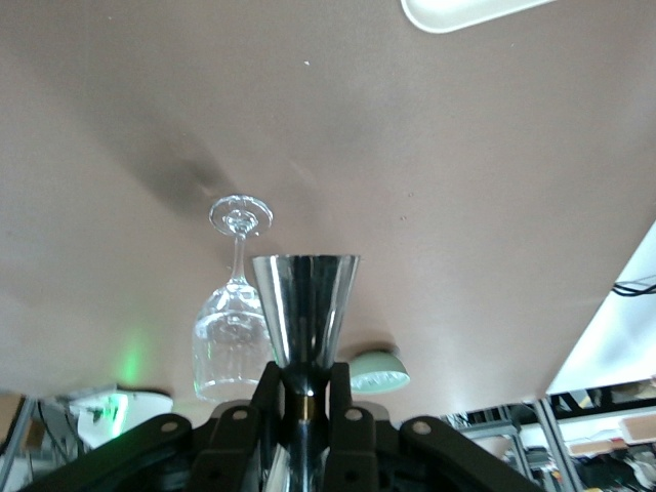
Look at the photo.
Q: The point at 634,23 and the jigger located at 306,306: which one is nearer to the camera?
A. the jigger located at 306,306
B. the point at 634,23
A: A
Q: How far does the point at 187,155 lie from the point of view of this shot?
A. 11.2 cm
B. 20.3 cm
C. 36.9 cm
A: C
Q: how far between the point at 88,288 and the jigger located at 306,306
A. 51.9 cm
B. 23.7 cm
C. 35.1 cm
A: A
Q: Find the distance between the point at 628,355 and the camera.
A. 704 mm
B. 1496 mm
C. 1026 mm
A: C
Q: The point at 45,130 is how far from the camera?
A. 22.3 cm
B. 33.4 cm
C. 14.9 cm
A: B
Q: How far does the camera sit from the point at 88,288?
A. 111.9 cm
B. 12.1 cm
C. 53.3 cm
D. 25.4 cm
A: C
